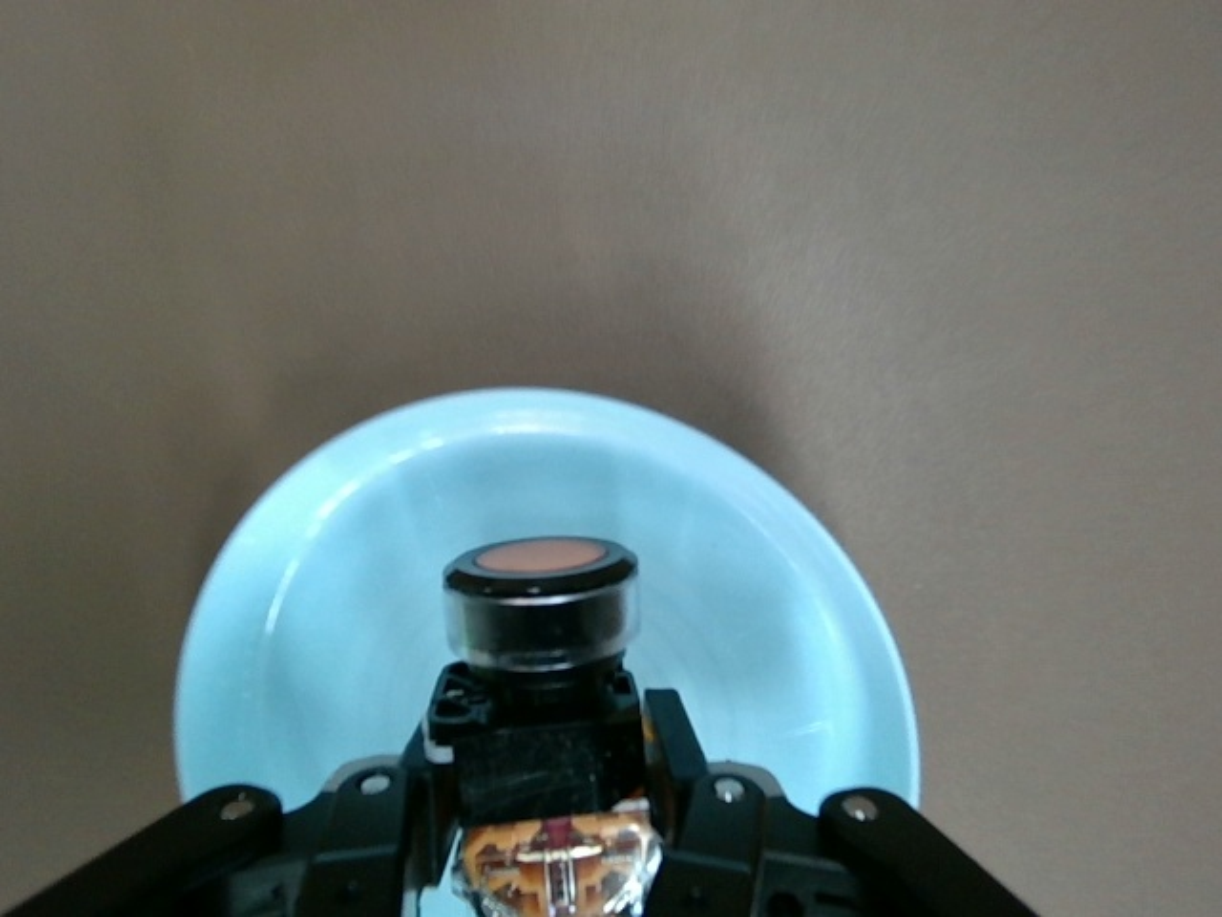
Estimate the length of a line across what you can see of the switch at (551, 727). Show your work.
Physical span ≈ 3.7 cm
Endpoints: (432, 738), (640, 720)
Span in the image = √((640 − 432)² + (738 − 720)²) = 209 px
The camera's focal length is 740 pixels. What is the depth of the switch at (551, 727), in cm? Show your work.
Depth = focal length × physical span ÷ span in the image = 740 × 3.7 ÷ 209 = 13.1 cm
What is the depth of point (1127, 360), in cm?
17.2
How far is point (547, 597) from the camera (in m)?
0.128
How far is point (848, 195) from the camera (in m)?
0.175
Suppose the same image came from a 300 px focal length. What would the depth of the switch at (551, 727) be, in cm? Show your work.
Depth = focal length × physical span ÷ span in the image = 300 × 3.7 ÷ 209 = 5.3 cm
